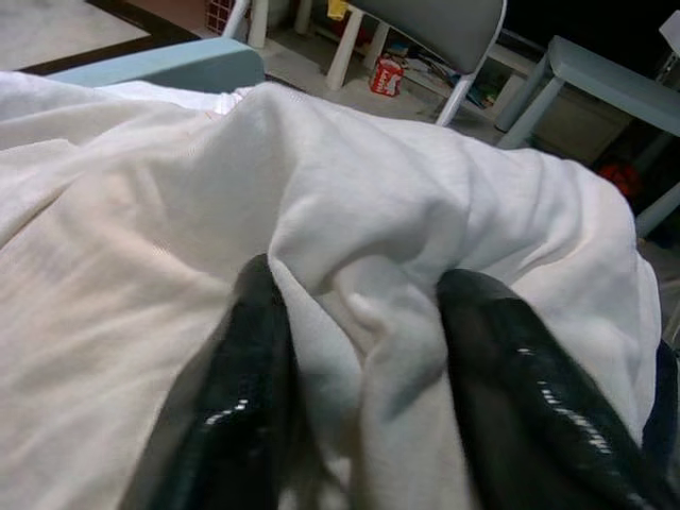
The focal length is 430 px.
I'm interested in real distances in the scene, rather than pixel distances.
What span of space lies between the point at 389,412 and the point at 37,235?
104 mm

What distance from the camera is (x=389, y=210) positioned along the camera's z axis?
0.08 m

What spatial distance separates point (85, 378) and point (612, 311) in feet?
0.42

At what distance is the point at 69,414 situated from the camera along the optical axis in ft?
0.27

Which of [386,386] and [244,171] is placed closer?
[386,386]

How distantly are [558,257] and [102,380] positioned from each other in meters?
0.11

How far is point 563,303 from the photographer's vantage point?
0.351 ft

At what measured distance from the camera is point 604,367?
104 millimetres

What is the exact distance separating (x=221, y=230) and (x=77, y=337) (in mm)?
39

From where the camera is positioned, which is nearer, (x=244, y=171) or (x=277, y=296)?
(x=277, y=296)

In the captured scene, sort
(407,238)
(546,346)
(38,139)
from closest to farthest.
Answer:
1. (546,346)
2. (407,238)
3. (38,139)

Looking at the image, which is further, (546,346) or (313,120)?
(313,120)

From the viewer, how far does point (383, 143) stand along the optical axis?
0.324 ft

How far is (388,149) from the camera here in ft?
0.32

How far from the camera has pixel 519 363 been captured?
6.4 centimetres

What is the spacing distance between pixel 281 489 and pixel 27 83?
20.5cm

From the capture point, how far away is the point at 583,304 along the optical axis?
11.0 cm

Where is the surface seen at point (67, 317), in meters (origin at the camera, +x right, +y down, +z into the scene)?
(-0.063, 0.014, 0.098)

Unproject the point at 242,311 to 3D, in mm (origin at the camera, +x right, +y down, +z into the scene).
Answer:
(-16, 9, 70)

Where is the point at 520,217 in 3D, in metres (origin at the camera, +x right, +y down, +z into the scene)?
(0.047, -0.010, 0.112)

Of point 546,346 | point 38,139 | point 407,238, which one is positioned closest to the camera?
point 546,346

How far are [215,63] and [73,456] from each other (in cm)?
30.7

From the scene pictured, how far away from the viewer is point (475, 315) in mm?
74
